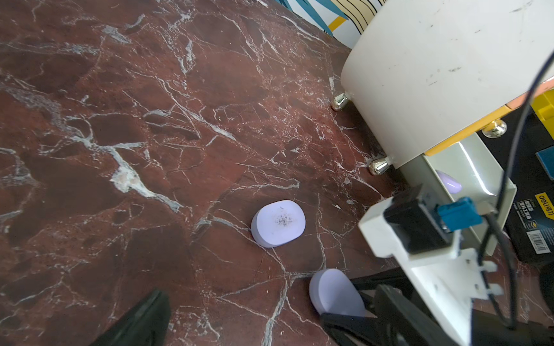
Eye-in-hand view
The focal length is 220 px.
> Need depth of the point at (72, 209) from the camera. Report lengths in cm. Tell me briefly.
The point at (72, 209) sits 17.4 cm from the camera.
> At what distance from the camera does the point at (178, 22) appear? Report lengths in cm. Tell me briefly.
The point at (178, 22) appears at a camera distance of 31.3 cm.
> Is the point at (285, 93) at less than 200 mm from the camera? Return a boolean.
false
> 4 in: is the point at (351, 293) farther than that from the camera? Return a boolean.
true
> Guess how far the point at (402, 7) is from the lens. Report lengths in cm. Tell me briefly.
Seen from the camera, the point at (402, 7) lies at a depth of 25.6 cm.
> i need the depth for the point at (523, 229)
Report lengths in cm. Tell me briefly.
The camera sees the point at (523, 229) at a depth of 46.9 cm.
